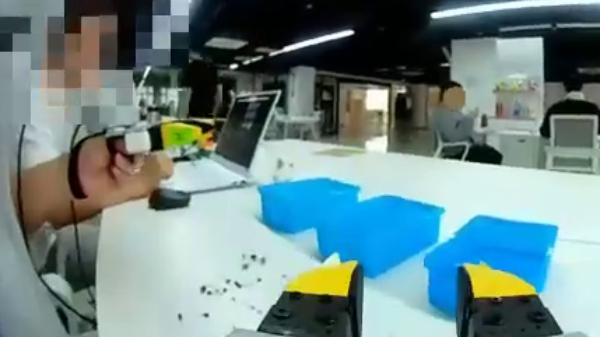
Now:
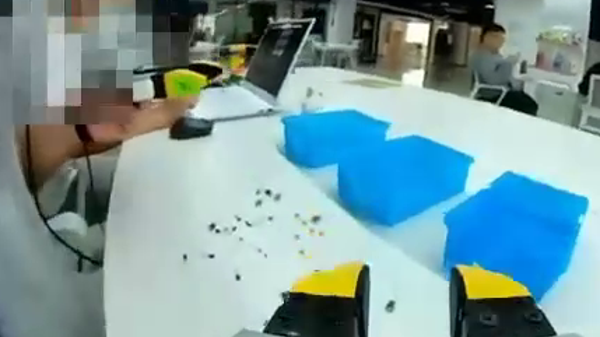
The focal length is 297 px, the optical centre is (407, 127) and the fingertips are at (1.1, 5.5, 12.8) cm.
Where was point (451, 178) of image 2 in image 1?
[424, 229]
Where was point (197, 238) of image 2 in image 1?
[190, 299]
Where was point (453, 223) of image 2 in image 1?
[433, 264]
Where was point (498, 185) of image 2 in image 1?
[470, 227]
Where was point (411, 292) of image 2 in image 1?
[404, 331]
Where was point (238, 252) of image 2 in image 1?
[231, 310]
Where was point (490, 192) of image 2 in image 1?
[463, 234]
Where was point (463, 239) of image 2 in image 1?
[444, 278]
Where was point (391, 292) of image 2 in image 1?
[385, 332]
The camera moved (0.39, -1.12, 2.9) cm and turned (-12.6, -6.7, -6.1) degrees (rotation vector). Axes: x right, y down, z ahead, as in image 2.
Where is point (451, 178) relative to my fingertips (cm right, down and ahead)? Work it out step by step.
Match in image 1: (424, 229)
Lens distortion: too large to triangulate
Estimated depth ≈ 38.8 cm
Right of the camera = (x − centre x) × depth / focal length = (451 − 407) × 38.8 / 297 = 5.7 cm
Down from the camera = (y − centre y) × depth / focal length = (178 − 127) × 38.8 / 297 = 6.7 cm
Offset = (right, down, depth) − fingertips = (5.7, 6.7, 38.8) − (1.1, 5.5, 12.8) = (4.6, 1.2, 26.0) cm
Between the fingers? no
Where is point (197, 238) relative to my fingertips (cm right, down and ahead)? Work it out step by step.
Match in image 1: (190, 299)
Lens distortion: too large to triangulate
Estimated depth ≈ 23.5 cm
Right of the camera ≈ -21.7 cm
Down from the camera ≈ 11.5 cm
Offset = (right, down, depth) − fingertips = (-21.7, 11.5, 23.5) − (1.1, 5.5, 12.8) = (-22.8, 6.0, 10.7) cm
Between the fingers? no
